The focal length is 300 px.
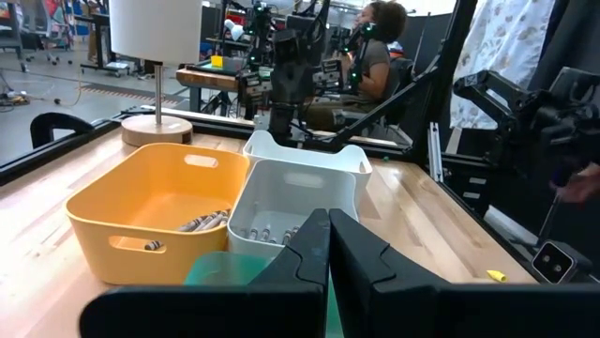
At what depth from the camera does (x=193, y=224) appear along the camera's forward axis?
1.261 ft

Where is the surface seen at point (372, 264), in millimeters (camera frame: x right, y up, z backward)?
(15, -20, -66)

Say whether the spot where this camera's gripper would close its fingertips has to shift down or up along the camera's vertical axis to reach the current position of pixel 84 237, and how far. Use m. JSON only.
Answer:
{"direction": "down", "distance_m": 0.038}

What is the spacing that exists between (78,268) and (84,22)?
6.231 metres

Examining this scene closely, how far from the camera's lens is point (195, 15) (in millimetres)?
568

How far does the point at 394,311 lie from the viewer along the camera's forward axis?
51mm

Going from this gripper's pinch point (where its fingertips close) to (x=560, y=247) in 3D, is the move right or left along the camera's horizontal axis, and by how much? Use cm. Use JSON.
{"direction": "right", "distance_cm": 32.5}

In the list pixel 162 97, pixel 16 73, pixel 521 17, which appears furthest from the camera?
pixel 16 73

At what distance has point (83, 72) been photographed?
4.819 metres

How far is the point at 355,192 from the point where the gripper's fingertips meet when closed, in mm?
347

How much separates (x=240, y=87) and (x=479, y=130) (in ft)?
7.894

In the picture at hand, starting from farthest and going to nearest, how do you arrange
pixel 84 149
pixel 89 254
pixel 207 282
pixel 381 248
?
pixel 84 149
pixel 89 254
pixel 207 282
pixel 381 248

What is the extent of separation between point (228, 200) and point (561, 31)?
2.448 meters

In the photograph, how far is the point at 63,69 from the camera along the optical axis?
4.717 meters

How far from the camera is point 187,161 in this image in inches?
16.98

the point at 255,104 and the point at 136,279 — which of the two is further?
the point at 255,104

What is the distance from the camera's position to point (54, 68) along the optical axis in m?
4.696

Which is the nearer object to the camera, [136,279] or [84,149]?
[136,279]

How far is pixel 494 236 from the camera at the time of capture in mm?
504

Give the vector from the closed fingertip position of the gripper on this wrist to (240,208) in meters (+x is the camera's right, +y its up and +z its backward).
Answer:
(-0.080, -0.024, -0.236)

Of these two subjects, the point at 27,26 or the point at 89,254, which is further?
the point at 27,26

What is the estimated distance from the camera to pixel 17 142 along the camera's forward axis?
2400 millimetres

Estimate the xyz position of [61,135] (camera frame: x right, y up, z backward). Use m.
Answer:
(-0.454, 0.067, -0.567)

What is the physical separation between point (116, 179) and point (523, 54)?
2.601 meters

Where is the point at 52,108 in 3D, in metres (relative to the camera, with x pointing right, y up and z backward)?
(-2.644, 0.665, -3.177)

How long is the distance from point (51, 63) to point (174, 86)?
3.078 metres

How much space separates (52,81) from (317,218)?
17.930 ft
